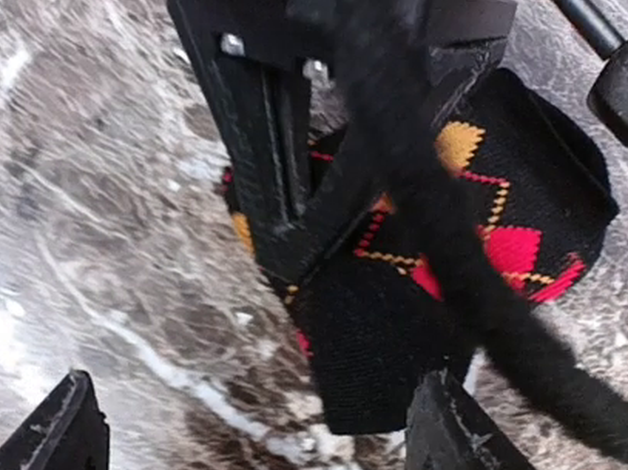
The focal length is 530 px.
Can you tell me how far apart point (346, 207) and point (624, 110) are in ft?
0.21

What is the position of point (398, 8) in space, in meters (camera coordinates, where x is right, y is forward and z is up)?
(0.011, 0.063, 0.029)

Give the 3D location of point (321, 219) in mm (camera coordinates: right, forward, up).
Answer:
(2, 126, 4)

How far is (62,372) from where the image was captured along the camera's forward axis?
14.1 cm

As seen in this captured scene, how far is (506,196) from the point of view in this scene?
0.554 ft

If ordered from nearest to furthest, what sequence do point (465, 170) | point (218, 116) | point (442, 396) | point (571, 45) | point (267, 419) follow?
point (442, 396)
point (218, 116)
point (267, 419)
point (465, 170)
point (571, 45)

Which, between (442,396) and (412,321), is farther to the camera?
(412,321)

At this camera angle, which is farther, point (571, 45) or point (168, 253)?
point (571, 45)

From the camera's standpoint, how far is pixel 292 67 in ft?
0.33

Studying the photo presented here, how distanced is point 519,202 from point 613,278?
0.05m

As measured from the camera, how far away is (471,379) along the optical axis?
16.0cm

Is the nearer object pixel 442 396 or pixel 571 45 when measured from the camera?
pixel 442 396

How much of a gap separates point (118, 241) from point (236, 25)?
0.274 feet

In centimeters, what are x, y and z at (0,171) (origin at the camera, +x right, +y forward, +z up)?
(-10.5, 15.5, 2.1)

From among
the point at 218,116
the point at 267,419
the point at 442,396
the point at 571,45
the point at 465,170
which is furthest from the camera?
the point at 571,45

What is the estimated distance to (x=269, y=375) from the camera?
15.1cm

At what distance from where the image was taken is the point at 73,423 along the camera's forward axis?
63 millimetres

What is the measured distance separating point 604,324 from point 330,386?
0.358 ft

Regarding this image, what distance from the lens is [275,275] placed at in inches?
5.62

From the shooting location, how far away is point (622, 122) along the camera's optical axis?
0.08 meters

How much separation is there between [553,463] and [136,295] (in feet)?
0.48

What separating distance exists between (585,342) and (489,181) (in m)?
0.07

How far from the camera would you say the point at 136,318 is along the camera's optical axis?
14.9 cm
